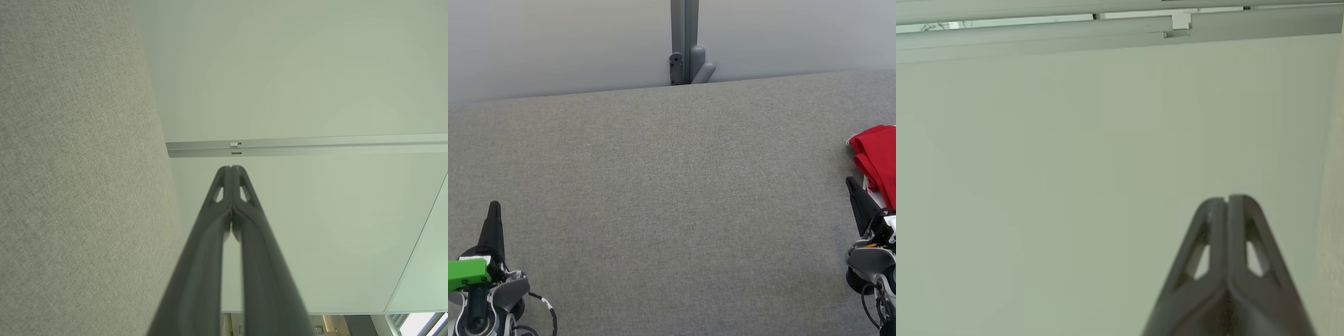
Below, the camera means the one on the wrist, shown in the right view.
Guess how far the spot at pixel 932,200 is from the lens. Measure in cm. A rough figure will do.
84 centimetres

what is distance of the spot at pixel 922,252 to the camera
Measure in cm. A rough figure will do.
90 centimetres

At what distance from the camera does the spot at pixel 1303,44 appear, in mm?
679 millimetres

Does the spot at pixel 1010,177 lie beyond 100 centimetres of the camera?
no

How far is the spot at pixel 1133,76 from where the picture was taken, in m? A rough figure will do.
0.72 metres

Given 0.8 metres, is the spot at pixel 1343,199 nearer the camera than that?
yes

